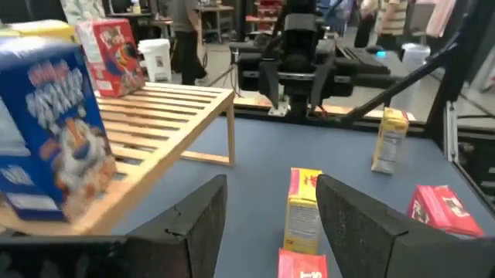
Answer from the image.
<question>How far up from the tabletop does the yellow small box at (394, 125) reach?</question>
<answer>12.5 cm</answer>
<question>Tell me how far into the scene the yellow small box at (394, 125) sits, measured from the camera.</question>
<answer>47.1 cm</answer>
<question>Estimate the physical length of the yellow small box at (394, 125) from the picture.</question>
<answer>13.0 cm</answer>
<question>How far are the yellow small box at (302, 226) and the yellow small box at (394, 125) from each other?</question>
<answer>30.7 cm</answer>
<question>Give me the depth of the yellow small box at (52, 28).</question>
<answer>31.8 cm</answer>
